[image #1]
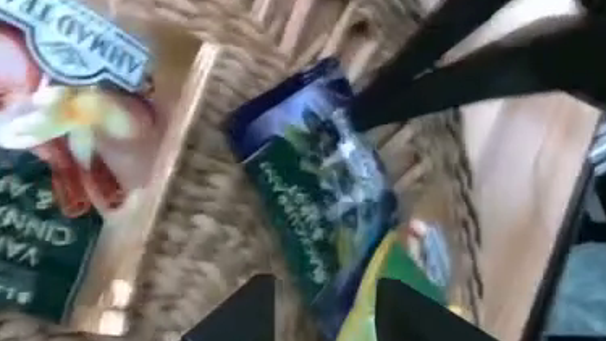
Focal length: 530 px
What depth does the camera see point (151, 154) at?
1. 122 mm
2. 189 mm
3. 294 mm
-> 1
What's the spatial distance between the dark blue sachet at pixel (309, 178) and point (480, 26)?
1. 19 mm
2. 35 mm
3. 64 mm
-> 3
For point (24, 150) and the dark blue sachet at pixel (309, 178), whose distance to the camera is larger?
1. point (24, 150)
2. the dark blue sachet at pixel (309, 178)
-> 2
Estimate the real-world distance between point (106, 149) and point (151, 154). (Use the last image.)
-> 11 mm.
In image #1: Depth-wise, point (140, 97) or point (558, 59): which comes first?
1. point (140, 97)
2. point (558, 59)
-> 1
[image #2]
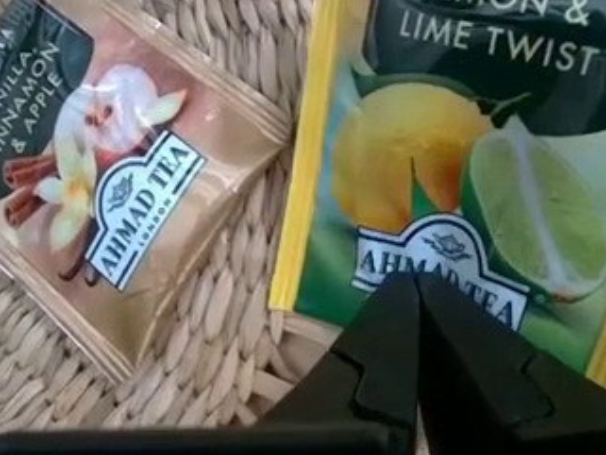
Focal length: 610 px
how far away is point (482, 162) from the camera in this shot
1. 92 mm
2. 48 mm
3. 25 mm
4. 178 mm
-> 1
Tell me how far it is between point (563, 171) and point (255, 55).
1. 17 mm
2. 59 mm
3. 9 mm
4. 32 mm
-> 2
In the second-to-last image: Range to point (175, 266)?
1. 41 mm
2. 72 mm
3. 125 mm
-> 3
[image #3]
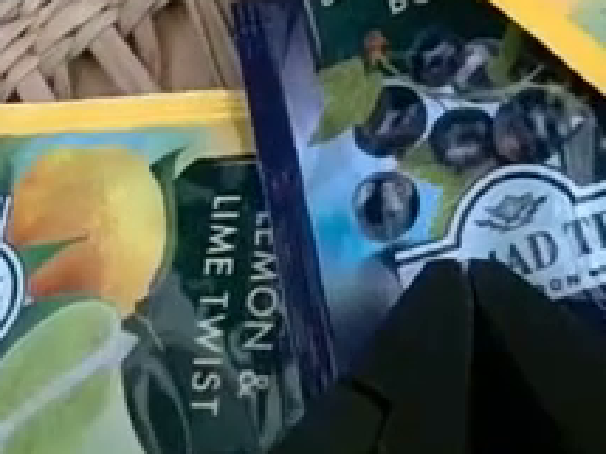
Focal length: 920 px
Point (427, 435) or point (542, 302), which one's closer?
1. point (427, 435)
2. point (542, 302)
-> 1
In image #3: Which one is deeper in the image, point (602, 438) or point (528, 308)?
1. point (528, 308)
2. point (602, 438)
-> 1
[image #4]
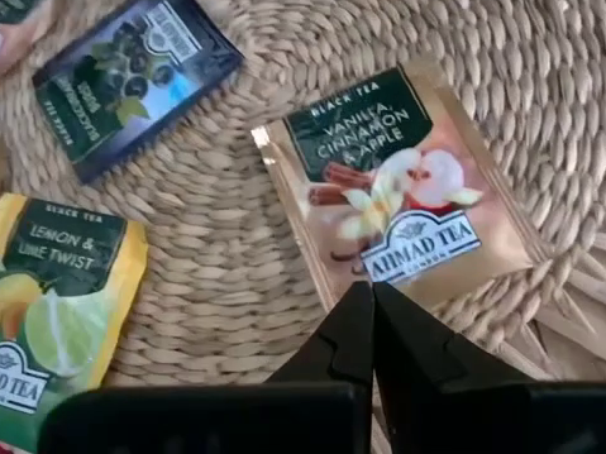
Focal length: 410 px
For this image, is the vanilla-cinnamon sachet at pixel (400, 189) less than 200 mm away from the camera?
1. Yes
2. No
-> 1
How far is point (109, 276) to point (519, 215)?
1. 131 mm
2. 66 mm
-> 1
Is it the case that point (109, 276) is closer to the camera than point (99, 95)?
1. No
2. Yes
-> 2
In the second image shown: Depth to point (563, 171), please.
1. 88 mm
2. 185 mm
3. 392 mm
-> 1
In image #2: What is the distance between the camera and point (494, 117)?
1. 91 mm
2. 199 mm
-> 1
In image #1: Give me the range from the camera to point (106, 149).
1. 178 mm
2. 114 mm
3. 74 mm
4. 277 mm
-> 2
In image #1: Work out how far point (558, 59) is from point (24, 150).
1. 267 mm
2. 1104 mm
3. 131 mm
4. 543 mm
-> 3
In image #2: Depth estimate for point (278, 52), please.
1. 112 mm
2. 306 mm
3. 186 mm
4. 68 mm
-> 1
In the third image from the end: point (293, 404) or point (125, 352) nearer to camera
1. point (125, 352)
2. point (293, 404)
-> 2
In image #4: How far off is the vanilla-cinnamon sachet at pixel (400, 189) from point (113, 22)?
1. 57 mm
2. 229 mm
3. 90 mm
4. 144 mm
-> 4
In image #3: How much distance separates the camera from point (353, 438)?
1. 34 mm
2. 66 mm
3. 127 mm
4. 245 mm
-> 2
